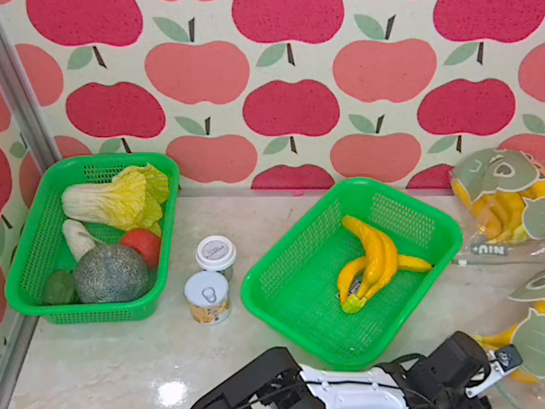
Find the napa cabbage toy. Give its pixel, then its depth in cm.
(135, 198), 108.6 cm
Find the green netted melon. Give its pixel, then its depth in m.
(110, 273), 0.960 m
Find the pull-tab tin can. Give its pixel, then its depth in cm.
(207, 292), 100.8 cm
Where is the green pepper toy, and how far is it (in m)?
(60, 287), 1.015 m
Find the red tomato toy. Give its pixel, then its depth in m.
(140, 239), 1.066 m
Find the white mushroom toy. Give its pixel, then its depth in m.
(78, 241), 1.100 m
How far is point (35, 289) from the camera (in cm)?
102.5
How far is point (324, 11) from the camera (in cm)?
98.1
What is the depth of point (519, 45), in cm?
102.6
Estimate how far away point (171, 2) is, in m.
0.96
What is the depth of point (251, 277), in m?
0.99
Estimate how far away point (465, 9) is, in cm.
97.8
